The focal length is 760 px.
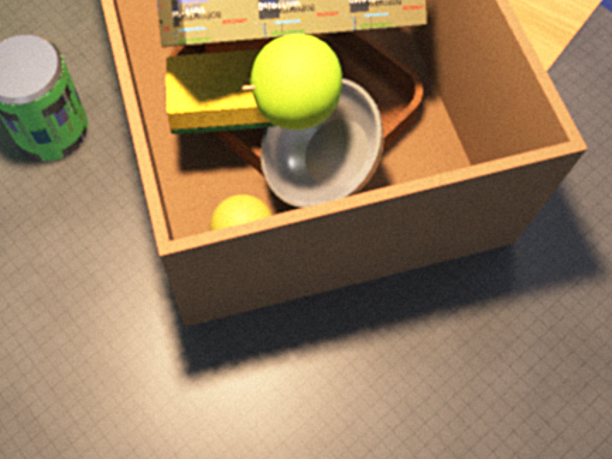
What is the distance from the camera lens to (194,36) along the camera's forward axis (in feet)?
1.81

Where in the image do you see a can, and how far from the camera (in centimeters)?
(34, 96), 61.7 centimeters

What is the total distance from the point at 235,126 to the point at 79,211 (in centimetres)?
17.5

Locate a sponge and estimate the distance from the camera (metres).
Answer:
(212, 92), 0.632 metres

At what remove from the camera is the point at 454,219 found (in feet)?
1.96

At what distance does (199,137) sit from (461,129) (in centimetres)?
24.5

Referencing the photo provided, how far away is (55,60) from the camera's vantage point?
631 millimetres

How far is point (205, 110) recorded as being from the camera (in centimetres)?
62.5

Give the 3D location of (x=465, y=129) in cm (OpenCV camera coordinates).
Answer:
(14.5, -9.2, 71.5)

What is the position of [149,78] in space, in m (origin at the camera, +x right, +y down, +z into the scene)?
(-0.158, -0.153, 0.750)

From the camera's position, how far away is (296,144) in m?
0.68

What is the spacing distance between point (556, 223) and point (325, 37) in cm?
28.4

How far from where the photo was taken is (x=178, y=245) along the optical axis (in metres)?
0.50

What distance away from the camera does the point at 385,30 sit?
784 mm

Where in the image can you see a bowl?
(325, 153)

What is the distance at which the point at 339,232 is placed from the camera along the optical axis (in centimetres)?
55.3
